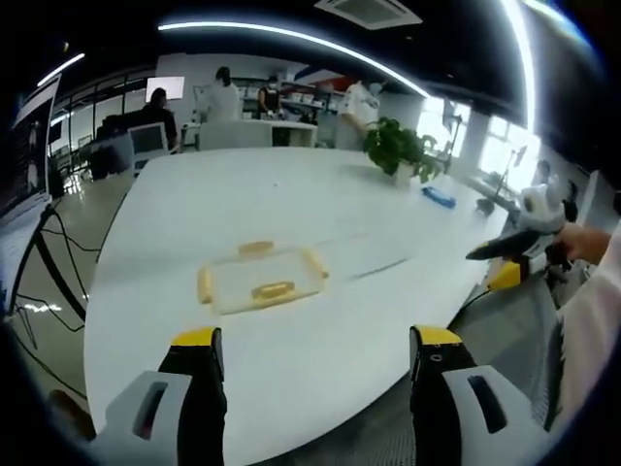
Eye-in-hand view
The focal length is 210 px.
**What's the range from the camera to the spot at <210, 170>? Roughly is fine. Say it as you would aloud.**
Sixty-nine centimetres.

**depth check: the spot at <470, 108> vs the spot at <481, 189>, which is farther**
The spot at <470, 108>.

**Guess how far the spot at <288, 272> is from the lens. Roughly is fine. Say it as you would aloud.**
Thirty-three centimetres.

**Is the gap between the camera and the spot at <166, 197> smaller than 25 centimetres?**
No.

**Find the distance between the spot at <271, 98> and the camera. Roughly is fine. Say it as you would aloud.**
Three hundred sixty-four centimetres.

**distance from camera to the spot at <166, 169>? Roughly is fine. Say it as you would aloud.**
Sixty-six centimetres.

**Between the spot at <166, 169> and the spot at <288, 272>, what's the distance? Roughly is fine. Say it as you would aloud.**
Seventy-four centimetres.

